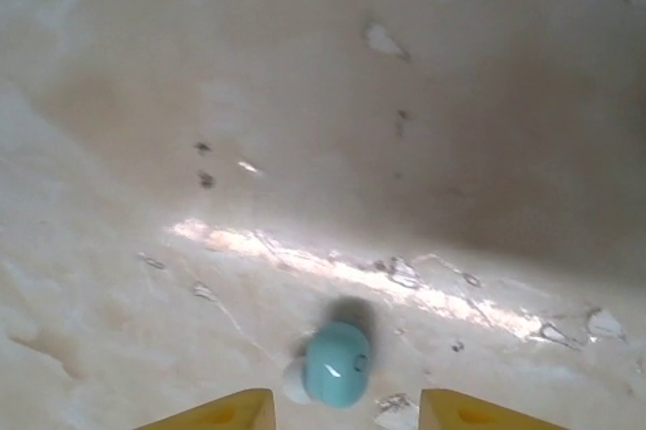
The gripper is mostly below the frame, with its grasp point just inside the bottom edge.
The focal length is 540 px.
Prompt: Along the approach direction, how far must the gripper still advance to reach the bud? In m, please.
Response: 0.030 m.

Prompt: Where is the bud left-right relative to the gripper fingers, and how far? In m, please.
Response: 0.002 m to the left.

